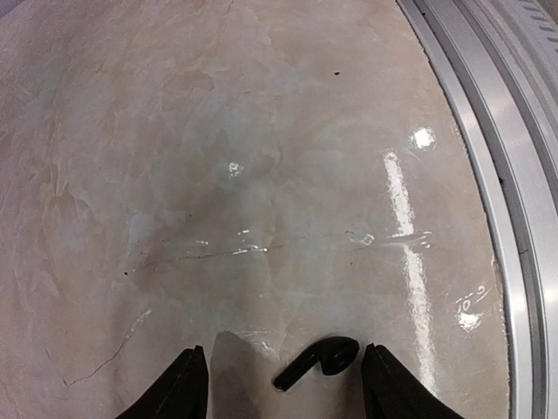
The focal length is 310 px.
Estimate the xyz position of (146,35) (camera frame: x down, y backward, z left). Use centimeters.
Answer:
(-11.7, -17.1, 9.0)

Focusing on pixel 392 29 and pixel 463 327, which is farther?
pixel 392 29

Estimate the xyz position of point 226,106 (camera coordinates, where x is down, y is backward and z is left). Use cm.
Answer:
(-4.9, -14.0, 2.6)

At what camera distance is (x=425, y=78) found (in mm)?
130

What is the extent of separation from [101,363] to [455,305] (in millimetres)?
151

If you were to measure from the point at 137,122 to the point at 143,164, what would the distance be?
0.027 meters

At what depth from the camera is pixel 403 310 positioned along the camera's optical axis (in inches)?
4.03

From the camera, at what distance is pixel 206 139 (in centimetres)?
13.6

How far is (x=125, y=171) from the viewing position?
0.138 m

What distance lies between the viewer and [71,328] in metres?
0.118

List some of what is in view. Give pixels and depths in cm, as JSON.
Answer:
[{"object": "metal rail", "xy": [510, 219], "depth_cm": 10.4}]

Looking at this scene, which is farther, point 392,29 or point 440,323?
point 392,29

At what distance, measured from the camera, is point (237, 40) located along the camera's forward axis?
154 millimetres

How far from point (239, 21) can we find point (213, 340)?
17.0cm

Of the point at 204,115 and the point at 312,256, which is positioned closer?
the point at 312,256

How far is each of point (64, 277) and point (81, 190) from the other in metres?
0.046

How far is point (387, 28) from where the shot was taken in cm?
14.3

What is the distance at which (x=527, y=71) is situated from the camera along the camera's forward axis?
0.401 feet
